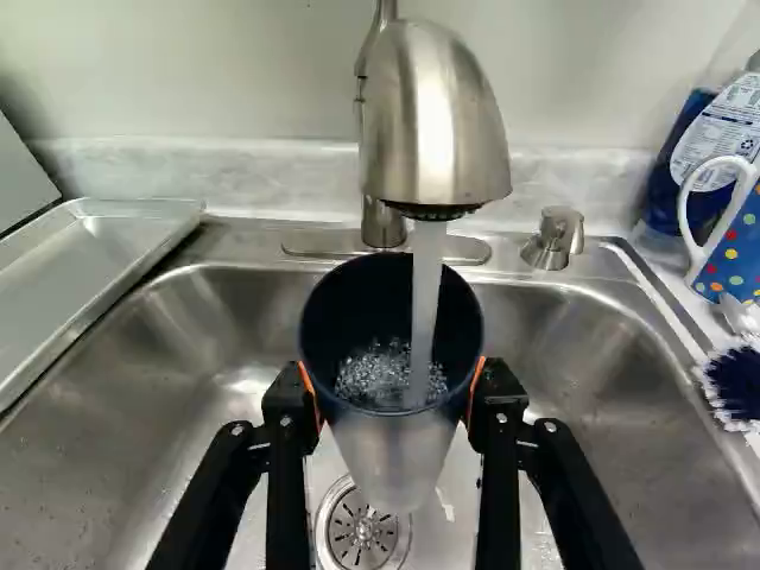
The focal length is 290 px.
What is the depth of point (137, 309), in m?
0.303
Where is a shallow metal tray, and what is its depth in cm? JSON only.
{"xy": [102, 267], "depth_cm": 33.4}
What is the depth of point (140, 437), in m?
0.316
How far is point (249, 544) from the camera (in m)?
0.317
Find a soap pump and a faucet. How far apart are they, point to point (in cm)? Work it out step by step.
Soap pump: pixel (553, 238), depth: about 30.9 cm
Faucet: pixel (432, 119), depth: about 8.6 cm
Difference across the image: about 16.5 cm
Depth difference = 30.9 - 8.6 = 22.3 cm
Total distance = sqrt(difference across the image^2 + depth difference^2) = sqrt(16.5^2 + 22.3^2) = 27.7 cm
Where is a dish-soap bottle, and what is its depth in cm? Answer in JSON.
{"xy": [694, 153], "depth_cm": 28.3}
